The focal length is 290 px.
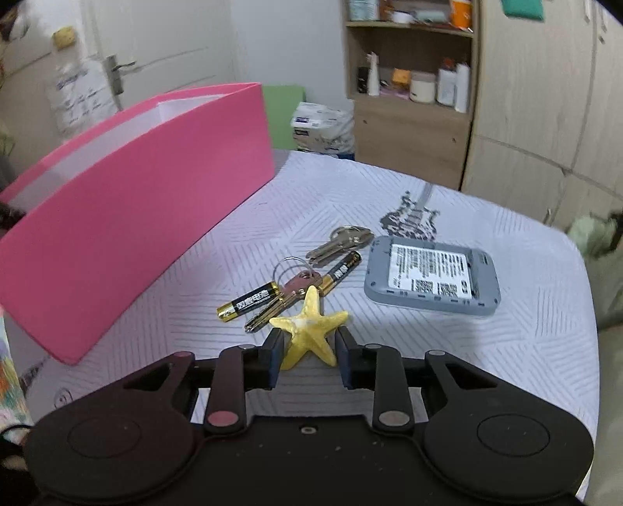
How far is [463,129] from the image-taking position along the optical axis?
0.806 m

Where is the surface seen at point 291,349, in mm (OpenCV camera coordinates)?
(-8, 40, 143)

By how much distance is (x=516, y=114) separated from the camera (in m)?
0.640

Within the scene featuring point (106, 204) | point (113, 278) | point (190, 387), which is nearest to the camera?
point (190, 387)

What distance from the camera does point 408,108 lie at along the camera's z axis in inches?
34.43

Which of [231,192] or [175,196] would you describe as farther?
[231,192]

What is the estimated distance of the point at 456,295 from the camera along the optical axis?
17.5 centimetres

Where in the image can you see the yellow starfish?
(307, 327)

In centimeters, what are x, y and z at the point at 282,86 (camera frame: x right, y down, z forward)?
(-13.9, -102.0, 138.7)

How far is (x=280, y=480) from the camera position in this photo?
4.1 cm

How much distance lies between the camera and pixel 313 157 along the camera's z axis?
0.335m

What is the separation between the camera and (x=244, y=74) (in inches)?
56.78

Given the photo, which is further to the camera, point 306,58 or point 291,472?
point 306,58

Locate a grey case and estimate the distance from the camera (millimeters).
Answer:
(432, 276), 188 millimeters

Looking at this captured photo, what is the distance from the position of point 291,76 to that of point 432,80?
84.1cm

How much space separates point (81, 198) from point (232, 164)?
142 mm

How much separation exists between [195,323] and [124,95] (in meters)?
1.338

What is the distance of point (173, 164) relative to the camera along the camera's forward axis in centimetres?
18.9

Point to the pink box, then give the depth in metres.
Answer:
[136, 217], 0.177 metres

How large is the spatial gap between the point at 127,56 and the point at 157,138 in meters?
1.303
